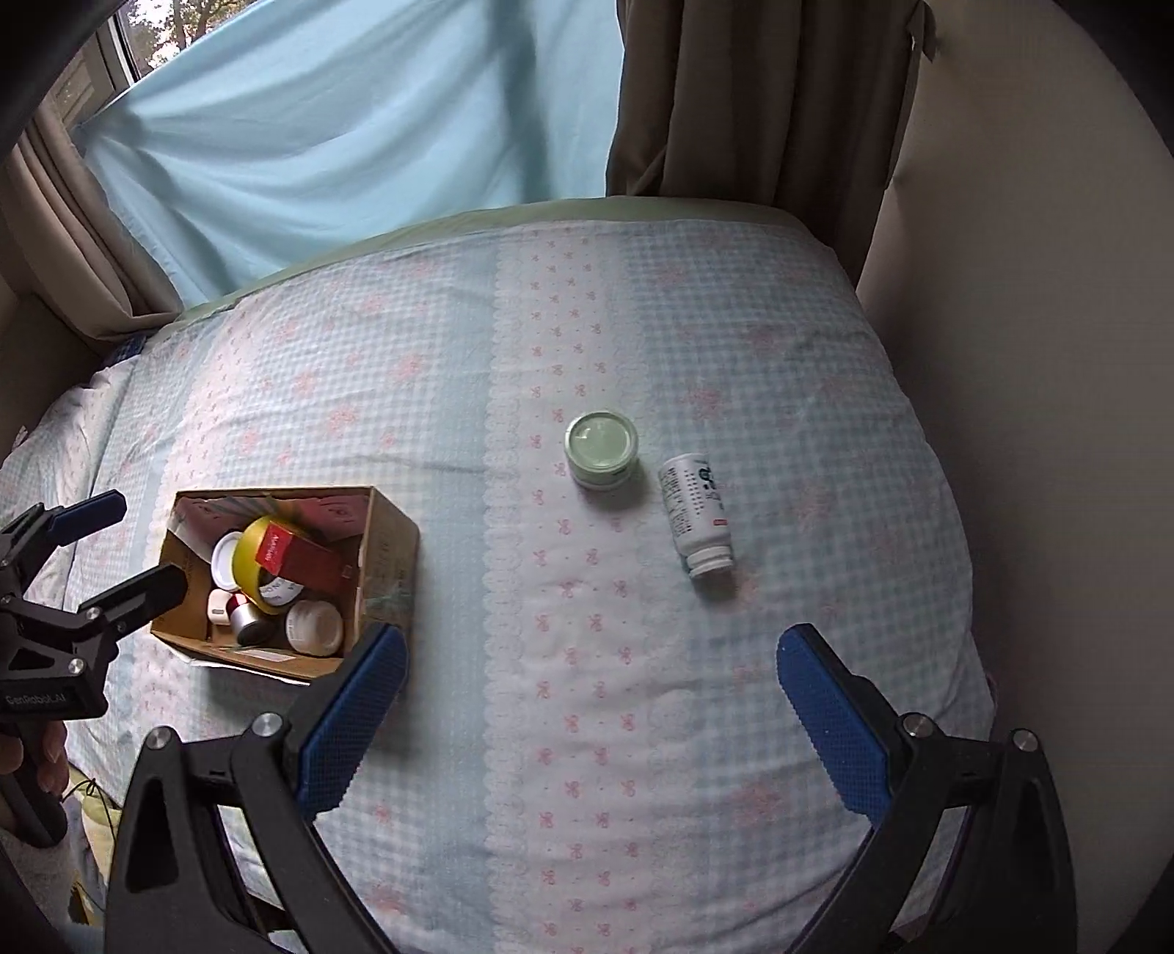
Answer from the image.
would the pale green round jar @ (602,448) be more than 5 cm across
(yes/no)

Yes

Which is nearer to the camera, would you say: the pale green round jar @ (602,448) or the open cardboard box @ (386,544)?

The open cardboard box

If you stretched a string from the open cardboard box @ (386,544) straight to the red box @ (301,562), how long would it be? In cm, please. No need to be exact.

9 cm

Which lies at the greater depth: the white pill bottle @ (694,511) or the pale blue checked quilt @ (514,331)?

The pale blue checked quilt

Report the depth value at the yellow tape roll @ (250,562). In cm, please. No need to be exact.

34 cm

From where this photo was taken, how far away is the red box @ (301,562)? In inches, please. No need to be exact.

13 in

